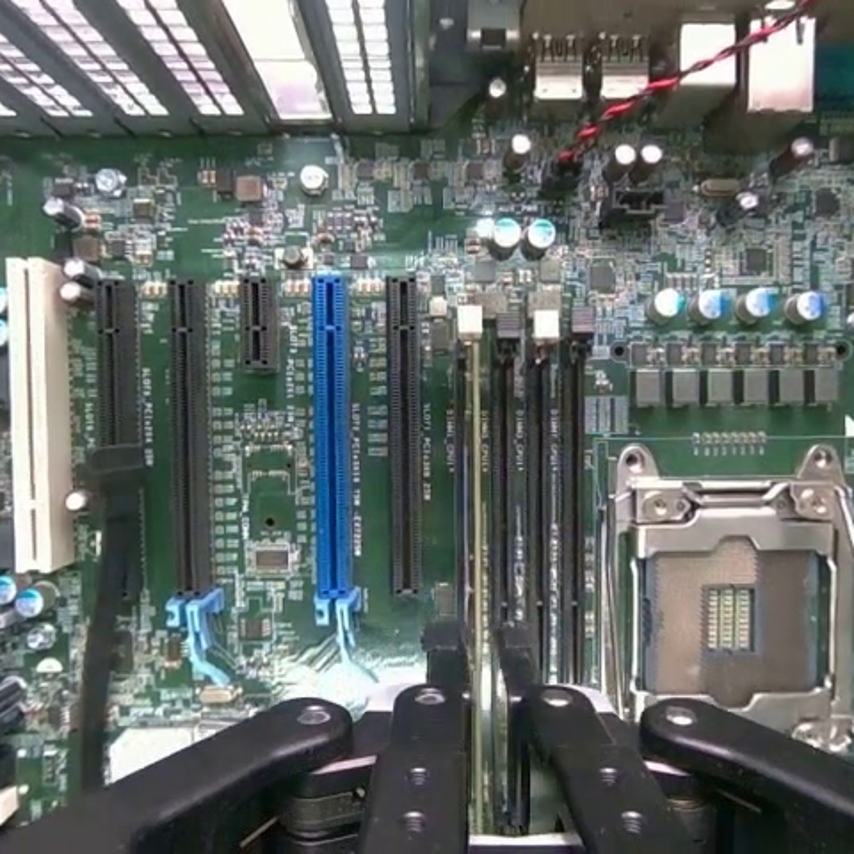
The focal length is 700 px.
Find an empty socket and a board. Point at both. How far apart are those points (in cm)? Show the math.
Empty socket: pixel (728, 614), depth ~ 20.6 cm
Board: pixel (285, 214), depth ~ 20.2 cm
Gap across the image ~ 17.5 cm
Depth gap = 20.6 - 20.2 = 0.4 cm
Distance = sqrt(gap across the image**2 + depth gap**2) = sqrt(17.5**2 + 0.4**2) = 17.5 cm
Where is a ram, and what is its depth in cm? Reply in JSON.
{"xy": [477, 534], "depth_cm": 20.3}
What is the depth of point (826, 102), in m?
0.20
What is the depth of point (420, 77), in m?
0.17
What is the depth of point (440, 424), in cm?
20.4
